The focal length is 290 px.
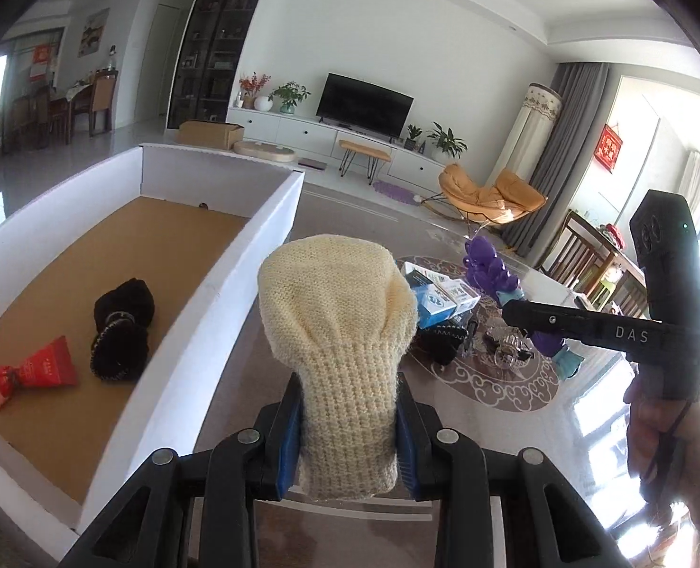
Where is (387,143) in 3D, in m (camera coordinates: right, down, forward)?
(0.367, -1.373, 2.598)

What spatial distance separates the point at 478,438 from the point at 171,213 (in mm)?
482

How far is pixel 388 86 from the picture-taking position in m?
2.39

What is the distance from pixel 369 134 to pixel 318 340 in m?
2.99

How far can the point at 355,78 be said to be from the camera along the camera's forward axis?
7.736 feet

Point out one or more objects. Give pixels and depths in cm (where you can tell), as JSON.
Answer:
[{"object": "white cardboard box", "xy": [238, 281]}, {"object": "red packet", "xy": [31, 376]}, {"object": "table", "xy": [351, 214], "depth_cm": 55.6}]

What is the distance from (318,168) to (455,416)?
102.77 inches

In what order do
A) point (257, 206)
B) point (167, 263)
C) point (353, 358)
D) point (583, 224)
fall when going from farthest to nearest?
1. point (583, 224)
2. point (257, 206)
3. point (167, 263)
4. point (353, 358)

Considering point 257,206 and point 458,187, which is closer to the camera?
point 257,206

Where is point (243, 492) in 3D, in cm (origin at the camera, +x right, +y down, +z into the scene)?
(-2.6, 5.0, 5.4)

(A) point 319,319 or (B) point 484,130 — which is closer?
(A) point 319,319

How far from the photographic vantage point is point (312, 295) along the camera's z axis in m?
0.11

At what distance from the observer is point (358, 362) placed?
10.3 cm

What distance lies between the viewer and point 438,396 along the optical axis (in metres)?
0.26

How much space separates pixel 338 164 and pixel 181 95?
78.66 inches

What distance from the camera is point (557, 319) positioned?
0.538 feet

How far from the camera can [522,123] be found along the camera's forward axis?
2178 mm

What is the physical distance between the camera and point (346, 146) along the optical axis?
2.44 m
